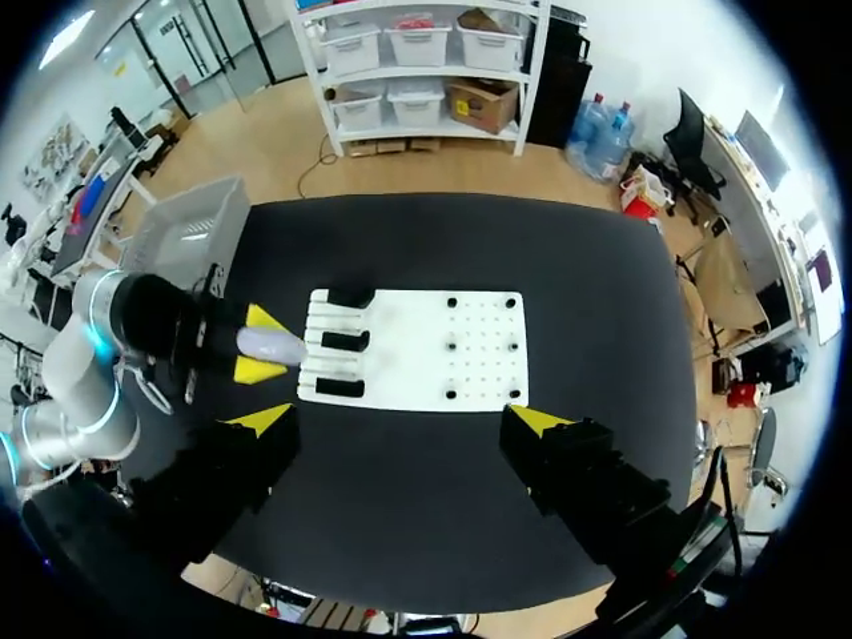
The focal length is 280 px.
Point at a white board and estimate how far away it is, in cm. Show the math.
Location: (430, 352)
Endpoints: (413, 411), (415, 291)
Span in pixels = sqrt((415 - 413)^2 + (411 - 291)^2) = 120 px
Actual span ≈ 15.6 cm
Distance from the camera = focal length * actual span / span in pixels = 280 * 15.6 / 120 = 36.4 cm
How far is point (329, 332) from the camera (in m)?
0.342
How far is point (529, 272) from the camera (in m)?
0.383
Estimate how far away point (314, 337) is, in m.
0.366
